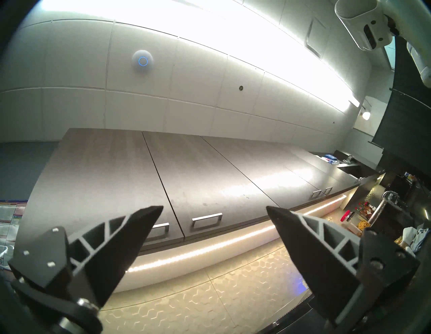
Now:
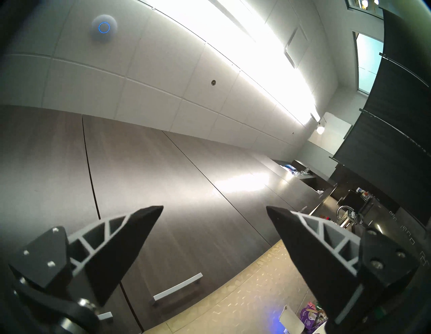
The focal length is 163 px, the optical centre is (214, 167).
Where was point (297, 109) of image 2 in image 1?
[333, 97]
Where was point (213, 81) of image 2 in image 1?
[241, 86]
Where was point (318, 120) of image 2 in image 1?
[358, 106]
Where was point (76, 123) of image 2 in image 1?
[139, 137]
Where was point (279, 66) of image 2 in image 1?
[303, 59]
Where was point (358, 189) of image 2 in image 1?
[405, 174]
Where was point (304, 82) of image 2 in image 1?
[334, 70]
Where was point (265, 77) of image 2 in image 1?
[291, 72]
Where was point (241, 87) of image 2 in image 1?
[268, 86]
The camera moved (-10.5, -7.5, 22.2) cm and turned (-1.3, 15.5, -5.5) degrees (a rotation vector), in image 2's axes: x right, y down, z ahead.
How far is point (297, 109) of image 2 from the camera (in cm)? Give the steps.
Match in image 1: (333, 97)
Lens distortion: too large to triangulate
Depth by eye ≈ 375.0 cm
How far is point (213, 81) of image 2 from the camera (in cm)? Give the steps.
Match in image 1: (241, 86)
Lens distortion: small
With the camera's turn undone = (241, 86) rotated by (1.3, -15.5, 5.5) degrees = (205, 83)
Shift in x = 205 - 213 = -8 px, too small to triangulate
Depth by eye ≈ 190.3 cm
